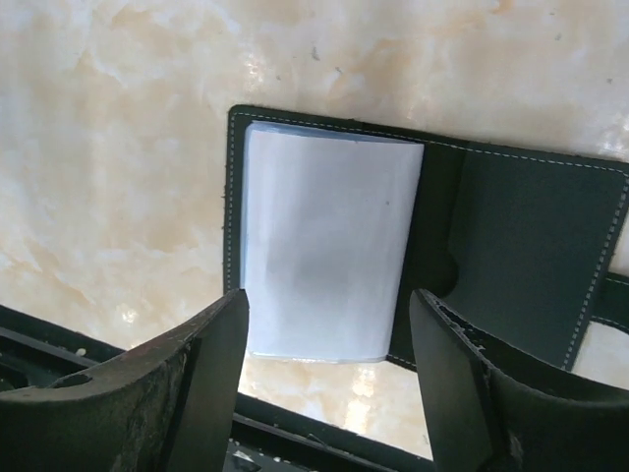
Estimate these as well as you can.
When point [381, 300] and point [421, 52] are compared by camera distance, the farther is point [381, 300].
When point [302, 191] and point [202, 197] are compared by camera distance, the farther is point [202, 197].
The estimated depth of point [540, 237] from the camera is one hundred fifty millimetres.
The estimated distance from point [381, 300] to point [302, 191] is fifty-seven millimetres.
The straight-line distance between point [540, 237] and point [309, 197] is eighty-eight millimetres.
The distance from the camera to point [309, 197] is one hundred sixty-seven millimetres.
The z-distance from the camera to point [616, 336] is one hundred sixty-one millimetres.
Point [616, 336] and point [202, 197] sit about one hundred eighty-eight millimetres from each other.
